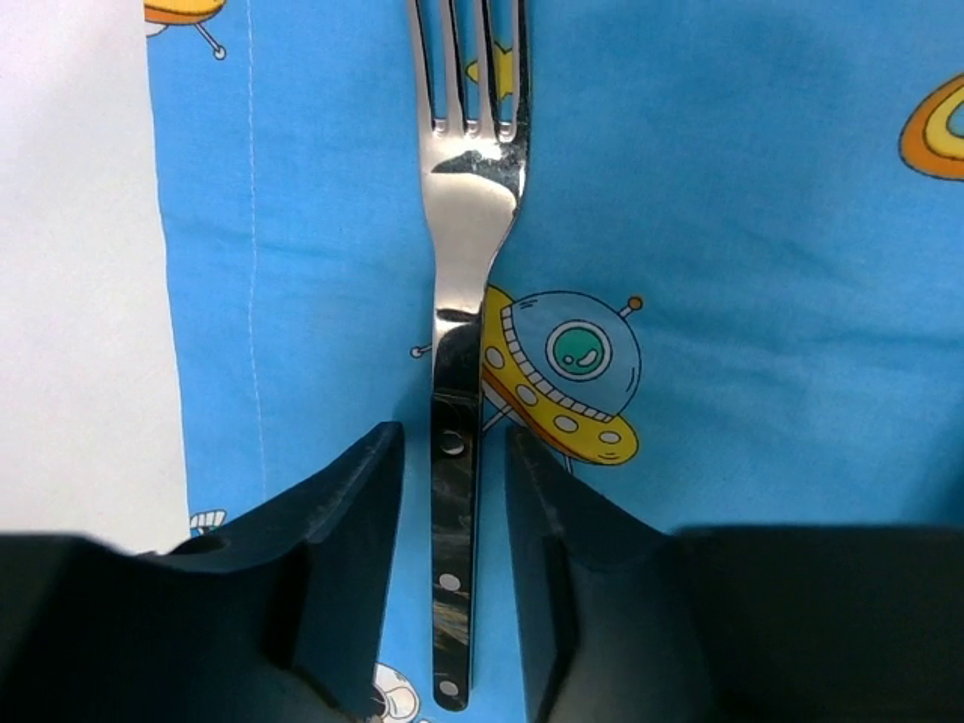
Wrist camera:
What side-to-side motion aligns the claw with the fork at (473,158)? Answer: Right: 0.5 centimetres.
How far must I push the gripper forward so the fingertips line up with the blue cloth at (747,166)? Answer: 1.7 centimetres.
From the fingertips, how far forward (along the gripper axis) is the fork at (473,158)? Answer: 2.8 centimetres.
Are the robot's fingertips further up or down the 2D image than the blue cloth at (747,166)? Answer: Down.
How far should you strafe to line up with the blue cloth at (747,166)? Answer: Right: 5.6 centimetres.
